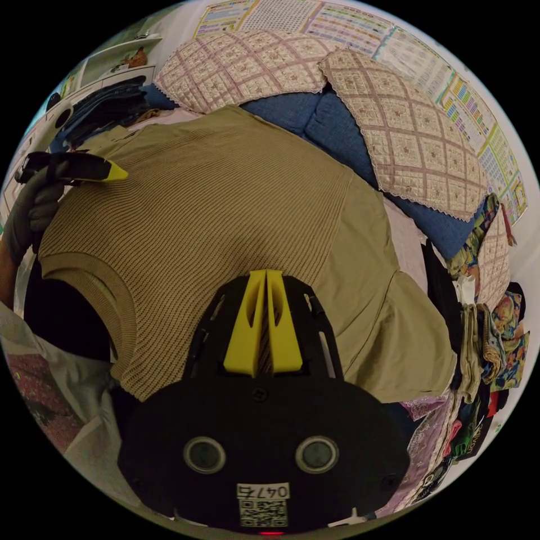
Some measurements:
<question>Is the camera closer to the spot at (x=232, y=144) than to the spot at (x=405, y=322)? Write 1 for yes and 0 for no.</question>
<answer>0</answer>
<question>Guess how far the spot at (x=139, y=263) is from the lens. Answer in centimeters. Roughly is fine. Answer in a sentence.</question>
<answer>It's 17 cm away.</answer>
<question>Calculate the distance from the spot at (x=286, y=179) to the spot at (x=405, y=322). Answer in centimeters. Roughly is fine. Tell me briefly.</question>
<answer>Close to 41 cm.</answer>
<question>Looking at this photo, what's the depth of the spot at (x=260, y=210)? Answer in centimeters. Roughly is fine. Answer in a sentence.</question>
<answer>That's 26 cm.</answer>
<question>Find the real distance, not the image one, between the spot at (x=232, y=144) and the spot at (x=139, y=263). Answer in centimeters. Roughly is fine. Tell me briefly.</question>
<answer>About 41 cm, straight-line.</answer>
